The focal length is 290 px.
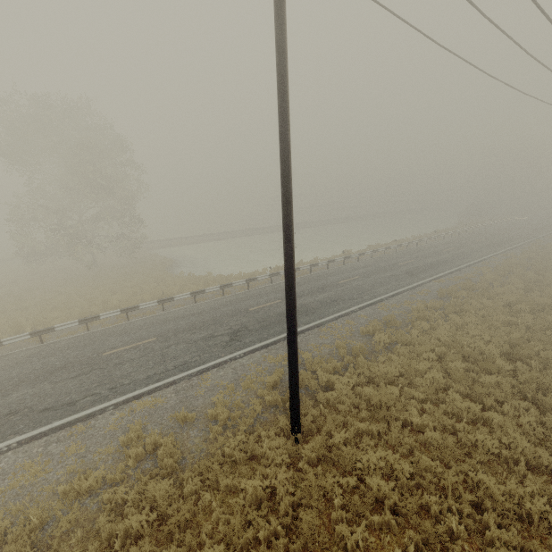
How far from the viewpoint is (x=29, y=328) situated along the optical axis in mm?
15350

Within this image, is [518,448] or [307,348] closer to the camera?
[518,448]

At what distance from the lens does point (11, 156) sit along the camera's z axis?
24.6 meters

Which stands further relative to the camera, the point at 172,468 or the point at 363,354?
the point at 363,354

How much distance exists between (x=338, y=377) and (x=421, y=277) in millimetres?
14384

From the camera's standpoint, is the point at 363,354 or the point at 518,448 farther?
the point at 363,354

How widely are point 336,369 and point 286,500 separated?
5289 millimetres

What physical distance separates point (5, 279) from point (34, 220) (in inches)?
264

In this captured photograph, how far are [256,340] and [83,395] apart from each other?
265 inches

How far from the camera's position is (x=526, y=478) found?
20.9 feet

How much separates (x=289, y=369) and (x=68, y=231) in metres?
28.2

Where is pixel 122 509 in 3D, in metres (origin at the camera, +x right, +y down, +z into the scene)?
(-3.44, 5.26, 6.33)

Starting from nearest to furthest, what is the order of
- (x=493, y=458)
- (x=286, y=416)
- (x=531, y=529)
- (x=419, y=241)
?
1. (x=531, y=529)
2. (x=493, y=458)
3. (x=286, y=416)
4. (x=419, y=241)

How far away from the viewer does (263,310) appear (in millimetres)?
16253

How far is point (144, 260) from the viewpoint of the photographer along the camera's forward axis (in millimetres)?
33361

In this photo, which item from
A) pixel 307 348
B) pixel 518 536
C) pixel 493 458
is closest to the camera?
pixel 518 536

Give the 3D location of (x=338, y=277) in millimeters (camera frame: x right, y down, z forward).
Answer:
(4733, 128, 21858)

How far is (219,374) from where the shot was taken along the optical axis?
10.9m

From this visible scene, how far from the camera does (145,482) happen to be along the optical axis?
666 cm

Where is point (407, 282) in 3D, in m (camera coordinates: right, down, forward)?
(9.11, 0.49, 19.88)

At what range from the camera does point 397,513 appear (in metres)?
6.05
